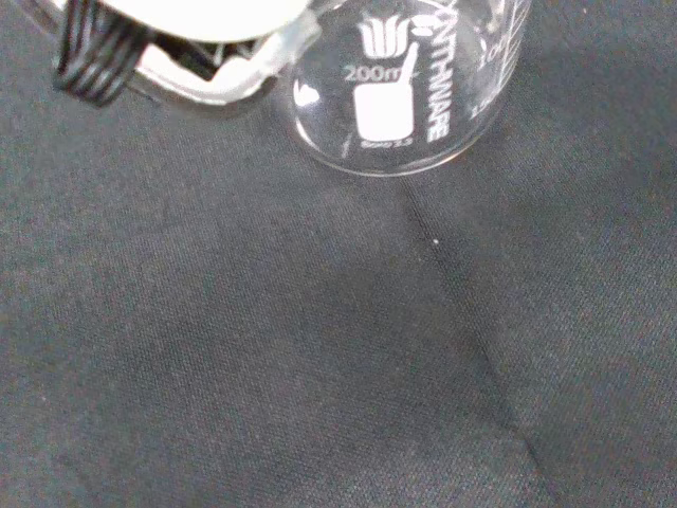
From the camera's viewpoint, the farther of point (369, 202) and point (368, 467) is point (369, 202).
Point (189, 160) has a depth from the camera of 173mm.
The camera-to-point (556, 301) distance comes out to 156mm.
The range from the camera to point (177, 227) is 164mm.
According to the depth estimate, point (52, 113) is 180mm from the camera.
